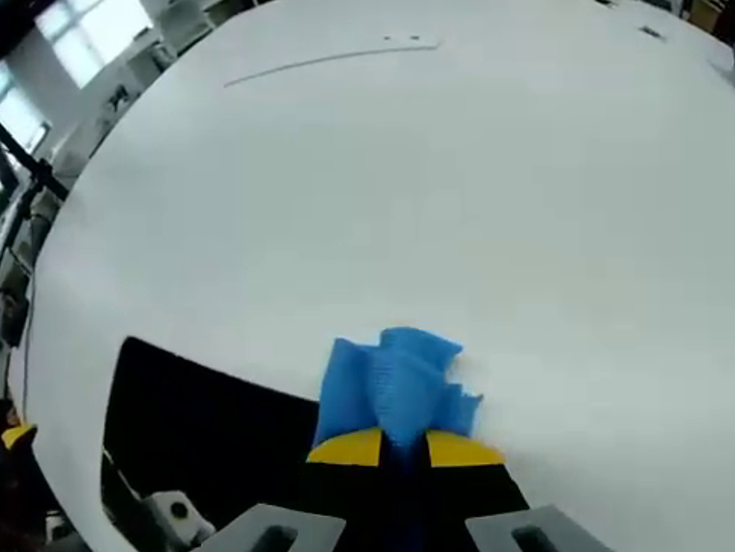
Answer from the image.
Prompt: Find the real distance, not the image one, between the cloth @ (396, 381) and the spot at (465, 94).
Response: ~22.9 cm.

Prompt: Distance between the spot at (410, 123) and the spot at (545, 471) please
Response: ~23.5 cm.

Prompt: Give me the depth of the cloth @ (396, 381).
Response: ~10.8 cm.

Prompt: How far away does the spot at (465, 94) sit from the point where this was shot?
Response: ~22.2 cm.

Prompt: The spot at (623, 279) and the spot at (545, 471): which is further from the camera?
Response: The spot at (623, 279).

